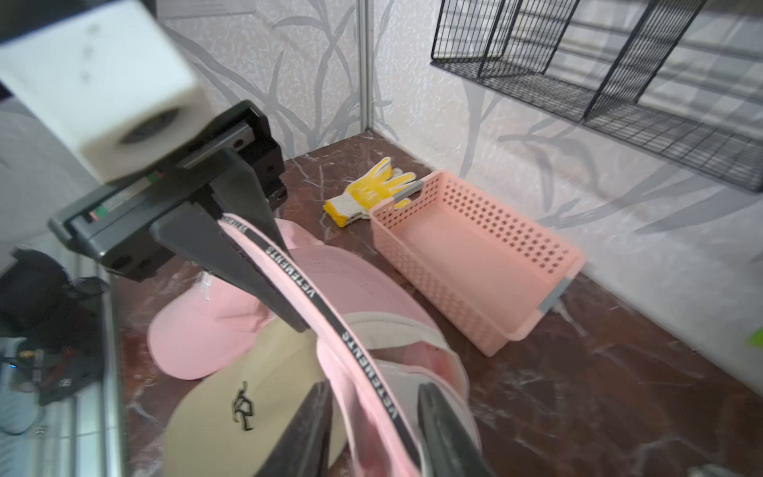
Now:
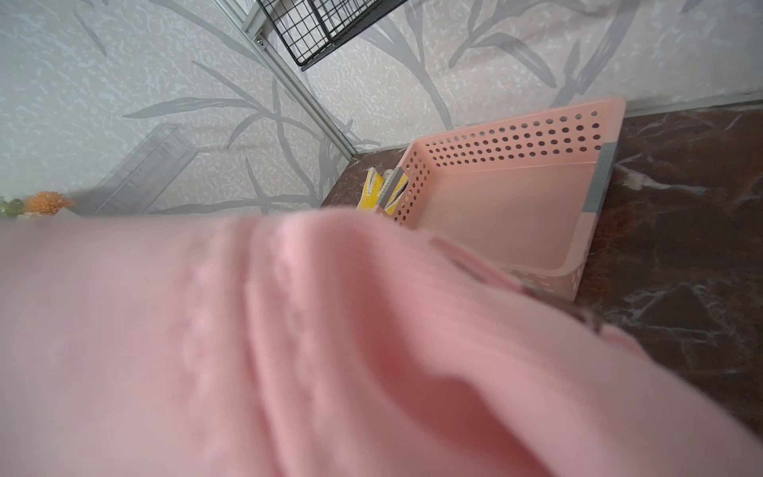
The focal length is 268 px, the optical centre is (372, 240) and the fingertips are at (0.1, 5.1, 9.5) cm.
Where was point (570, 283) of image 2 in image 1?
[500, 344]
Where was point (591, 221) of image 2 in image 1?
[538, 318]
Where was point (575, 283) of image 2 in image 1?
[501, 345]
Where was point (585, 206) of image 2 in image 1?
[539, 307]
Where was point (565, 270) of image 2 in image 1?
[513, 337]
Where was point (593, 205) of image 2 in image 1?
[543, 310]
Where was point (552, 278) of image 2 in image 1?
[500, 336]
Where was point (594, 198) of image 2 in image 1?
[545, 306]
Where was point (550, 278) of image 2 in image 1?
[498, 336]
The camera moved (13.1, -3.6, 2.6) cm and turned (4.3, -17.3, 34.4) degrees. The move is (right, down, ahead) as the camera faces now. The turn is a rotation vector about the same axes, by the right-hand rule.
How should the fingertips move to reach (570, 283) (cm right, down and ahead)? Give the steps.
Same point in image 1: (500, 344)
Lens distortion: small
With the camera's turn undone = (500, 344) rotated by (-4.3, 17.3, -34.4) degrees = (681, 251)
Disparity in x = 681 - 570 = 111 px
Pixels from centre = 681 - 372 = 309 px
Depth = (focal length * move right - pixels from centre * move ahead) / disparity = (268 * 13.1 - 309 * 2.6) / 111 = (3510.8 - 803.4) / 111 = 2707.4 / 111 = 24.4 cm
Right of the camera ~ 18.0 cm
Down from the camera ~ 3.6 cm
From the fingertips = (right, down, depth) - fingertips = (18.0, 3.6, 24.4) - (0.1, 5.1, 9.5) = (17.9, -1.5, 14.9) cm
Between the fingers? no
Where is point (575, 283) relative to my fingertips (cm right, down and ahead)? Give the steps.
Same point in image 1: (501, 345)
Lens distortion: small, but non-square pixels can throw off triangulation
Estimated depth ~ 26.1 cm
Right of the camera ~ 19.8 cm
Down from the camera ~ 3.9 cm
From the fingertips = (right, down, depth) - fingertips = (19.8, 3.9, 26.1) - (0.1, 5.1, 9.5) = (19.7, -1.2, 16.6) cm
Between the fingers? no
